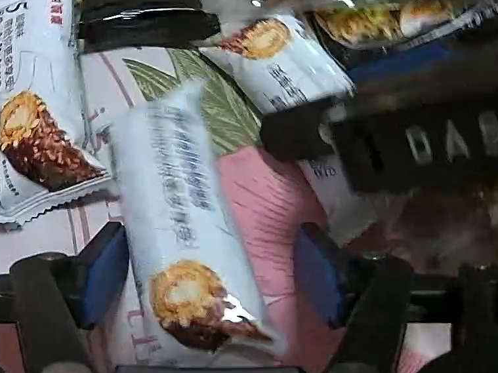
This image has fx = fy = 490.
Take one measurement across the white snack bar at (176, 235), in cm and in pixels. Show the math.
Actual size ~ 3.2 cm
Opposite edges: (130, 250), (232, 218)
Size in pixels = sqrt((232 - 130)**2 + (250 - 218)**2) = 107 px
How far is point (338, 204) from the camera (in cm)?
16.2
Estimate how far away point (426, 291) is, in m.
0.089
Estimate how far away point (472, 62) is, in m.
0.082
